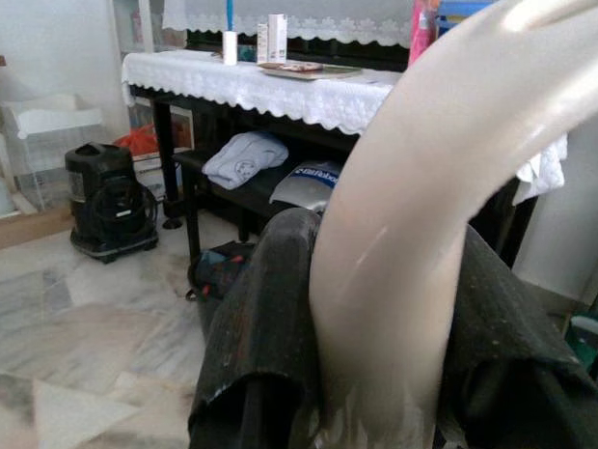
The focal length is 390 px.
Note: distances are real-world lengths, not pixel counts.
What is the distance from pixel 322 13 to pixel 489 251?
4.205 feet

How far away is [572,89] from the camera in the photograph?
0.06 m

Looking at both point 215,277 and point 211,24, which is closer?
point 215,277

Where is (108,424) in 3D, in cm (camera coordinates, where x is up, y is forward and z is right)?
(-47.5, 93.6, -45.3)

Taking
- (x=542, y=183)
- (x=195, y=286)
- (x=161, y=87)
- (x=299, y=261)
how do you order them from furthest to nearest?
(x=161, y=87) → (x=195, y=286) → (x=542, y=183) → (x=299, y=261)

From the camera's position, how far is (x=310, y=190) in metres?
1.00

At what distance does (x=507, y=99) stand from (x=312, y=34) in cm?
129.8

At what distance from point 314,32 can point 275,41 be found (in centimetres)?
17.4

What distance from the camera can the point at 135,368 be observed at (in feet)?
3.55

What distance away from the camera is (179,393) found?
101.6 centimetres

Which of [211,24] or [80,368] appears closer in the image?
[80,368]

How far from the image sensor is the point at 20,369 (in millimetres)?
1064

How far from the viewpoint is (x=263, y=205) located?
104.2 cm

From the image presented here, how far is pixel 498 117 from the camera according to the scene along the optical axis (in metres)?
0.06

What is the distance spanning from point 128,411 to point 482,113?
1114 mm

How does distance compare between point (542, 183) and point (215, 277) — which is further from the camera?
point (215, 277)

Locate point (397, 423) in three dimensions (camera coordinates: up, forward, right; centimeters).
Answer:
(-3.2, 6.3, 1.6)

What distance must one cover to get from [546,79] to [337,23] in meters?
1.24

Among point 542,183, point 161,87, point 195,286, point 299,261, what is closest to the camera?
point 299,261

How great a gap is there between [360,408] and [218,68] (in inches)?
48.64

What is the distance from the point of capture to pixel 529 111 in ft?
0.20

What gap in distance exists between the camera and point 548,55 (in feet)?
0.20

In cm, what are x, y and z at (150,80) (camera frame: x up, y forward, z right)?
(51.0, 138.1, -52.4)
